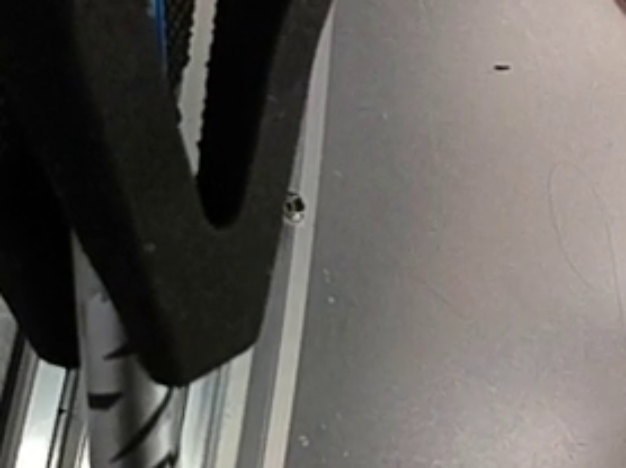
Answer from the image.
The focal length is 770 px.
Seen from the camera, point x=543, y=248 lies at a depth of 38.0 centimeters.
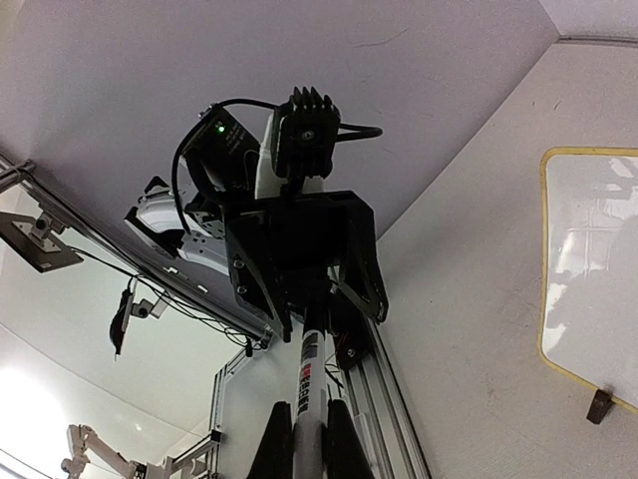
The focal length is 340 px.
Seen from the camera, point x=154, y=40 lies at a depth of 52.0 centimeters.
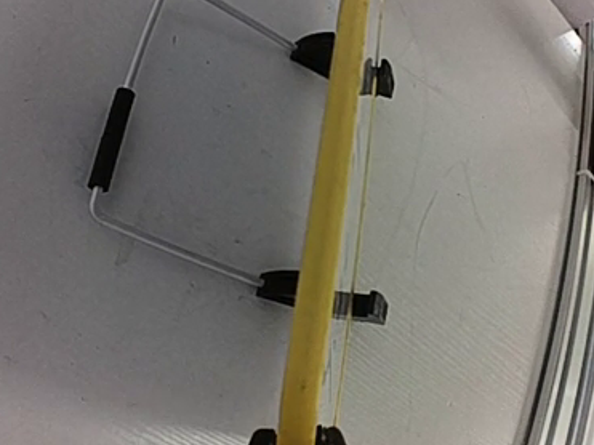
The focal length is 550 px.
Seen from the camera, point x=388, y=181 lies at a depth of 36.3 centimeters.
